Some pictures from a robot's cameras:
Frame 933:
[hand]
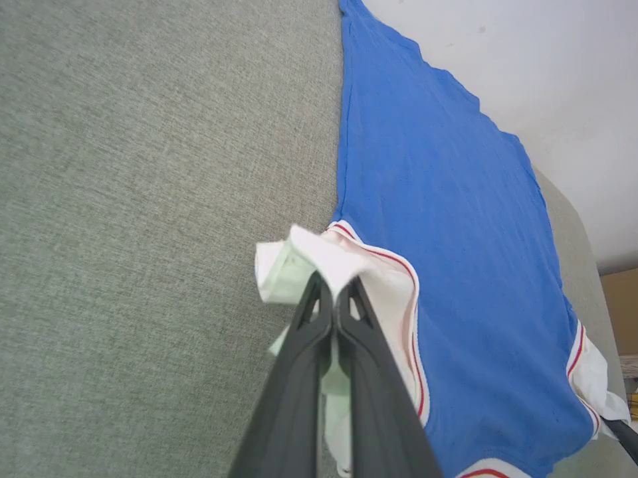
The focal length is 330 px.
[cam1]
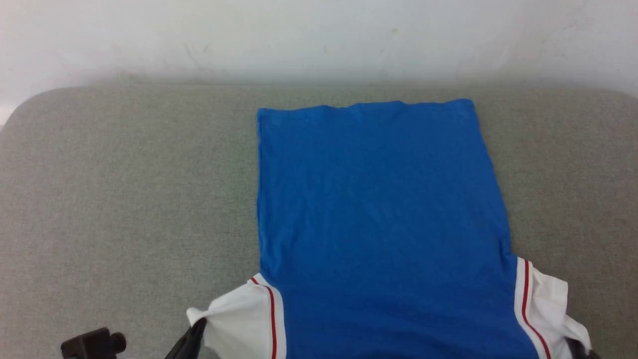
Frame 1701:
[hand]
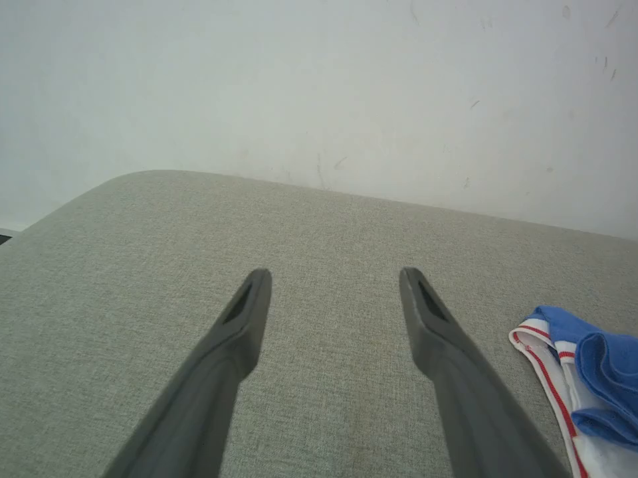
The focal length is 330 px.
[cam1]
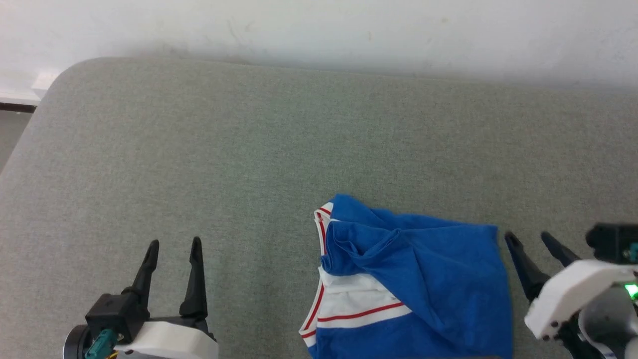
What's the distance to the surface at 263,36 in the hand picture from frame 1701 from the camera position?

Looks like 49.9cm.

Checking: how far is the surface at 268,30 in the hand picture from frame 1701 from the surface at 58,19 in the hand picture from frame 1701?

37.4cm or so.

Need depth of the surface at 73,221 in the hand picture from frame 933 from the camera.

It's about 14.9cm away.

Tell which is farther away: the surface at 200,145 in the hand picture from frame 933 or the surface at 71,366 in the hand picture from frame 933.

The more distant is the surface at 200,145 in the hand picture from frame 933.

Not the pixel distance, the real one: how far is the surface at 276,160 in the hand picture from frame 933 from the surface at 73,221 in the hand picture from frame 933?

Best guess: 10.7cm.

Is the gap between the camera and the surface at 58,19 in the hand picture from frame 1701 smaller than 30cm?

no

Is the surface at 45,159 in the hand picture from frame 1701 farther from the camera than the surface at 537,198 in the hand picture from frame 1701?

yes

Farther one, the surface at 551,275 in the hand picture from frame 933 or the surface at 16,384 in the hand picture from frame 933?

The surface at 551,275 in the hand picture from frame 933 is further.

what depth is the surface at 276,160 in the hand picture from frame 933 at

20.5cm or so.

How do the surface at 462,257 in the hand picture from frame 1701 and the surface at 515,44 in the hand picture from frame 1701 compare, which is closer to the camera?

The surface at 462,257 in the hand picture from frame 1701 is nearer.

